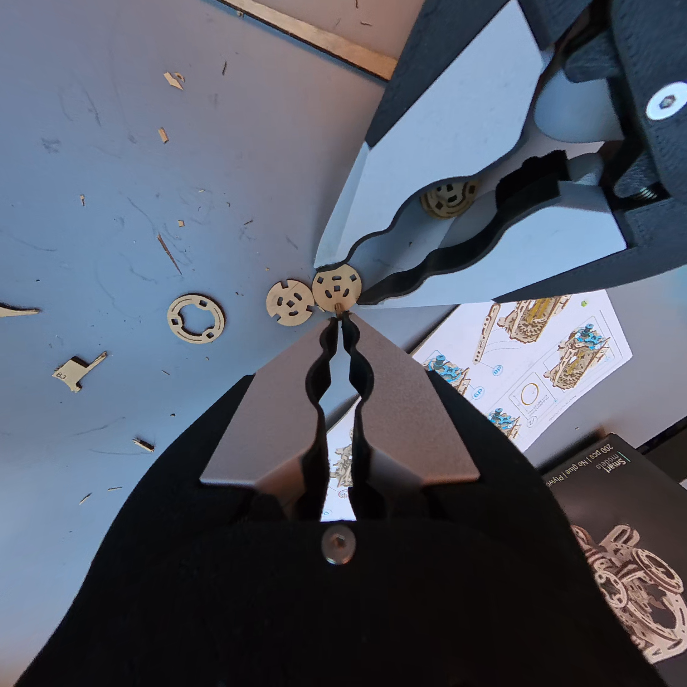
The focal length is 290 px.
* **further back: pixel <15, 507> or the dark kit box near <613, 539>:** the dark kit box near <613, 539>
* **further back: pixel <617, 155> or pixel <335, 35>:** pixel <335, 35>
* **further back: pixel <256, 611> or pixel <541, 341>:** pixel <541, 341>
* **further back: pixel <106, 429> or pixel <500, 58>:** pixel <106, 429>
